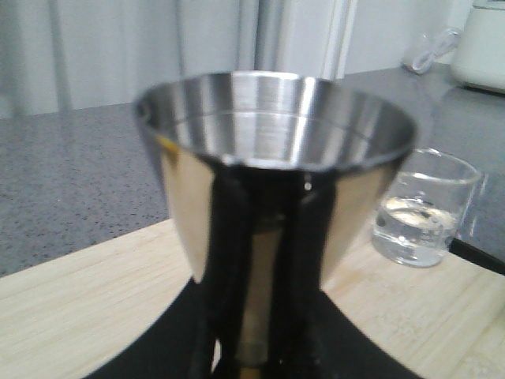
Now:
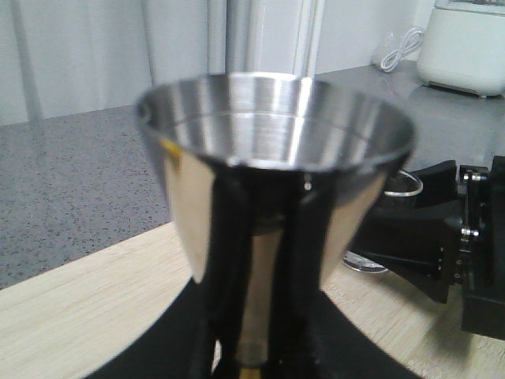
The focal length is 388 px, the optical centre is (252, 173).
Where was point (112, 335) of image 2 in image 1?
[140, 318]
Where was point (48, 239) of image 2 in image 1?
[75, 223]
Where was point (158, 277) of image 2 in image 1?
hidden
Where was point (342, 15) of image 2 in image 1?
[374, 15]
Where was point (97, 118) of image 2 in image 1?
[126, 111]
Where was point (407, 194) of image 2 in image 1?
[462, 180]
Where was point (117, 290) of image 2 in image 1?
[145, 273]
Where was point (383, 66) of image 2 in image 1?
[414, 67]
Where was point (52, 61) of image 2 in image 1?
[84, 54]
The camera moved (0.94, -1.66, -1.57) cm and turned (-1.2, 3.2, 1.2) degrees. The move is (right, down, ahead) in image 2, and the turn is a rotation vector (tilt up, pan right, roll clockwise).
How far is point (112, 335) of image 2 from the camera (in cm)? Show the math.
Same point in image 1: (140, 318)
Lens distortion: small
Corrected for the turn = (140, 318) rotated by (1.2, -3.2, -1.2) degrees = (120, 314)
Disparity in y = 314 − 335 = -21 px
Pixels from centre = 314 − 173 = 141 px
Depth = (focal length × move down − pixels from centre × move ahead) / disparity = (388 × (-1.66) − 141 × (-1.57)) / (-21) = (-644.08 − (-221.37)) / (-21) = -422.71 / (-21) = 20.1 cm
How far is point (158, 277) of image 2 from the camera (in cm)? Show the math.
Same point in image 1: hidden, so can't triangulate
Estimated depth ≈ 23.8 cm
